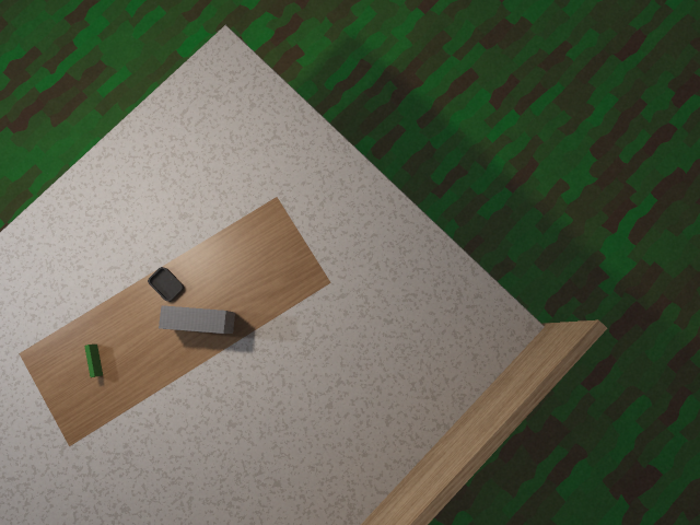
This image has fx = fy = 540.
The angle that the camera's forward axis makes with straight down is 8°.
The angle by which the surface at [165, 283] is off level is 1°.
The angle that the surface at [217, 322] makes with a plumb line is 90°.
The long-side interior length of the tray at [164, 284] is 6.1 centimeters.
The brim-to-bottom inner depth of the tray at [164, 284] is 1.1 centimeters.
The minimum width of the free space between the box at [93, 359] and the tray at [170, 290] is 16.7 centimeters.
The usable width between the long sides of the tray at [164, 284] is 4.1 centimeters.
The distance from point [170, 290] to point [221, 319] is 17.0 centimeters.
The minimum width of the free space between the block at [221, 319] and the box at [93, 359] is 16.2 centimeters.
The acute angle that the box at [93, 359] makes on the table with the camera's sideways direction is 76°.
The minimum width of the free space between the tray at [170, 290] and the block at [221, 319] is 1.6 centimeters.
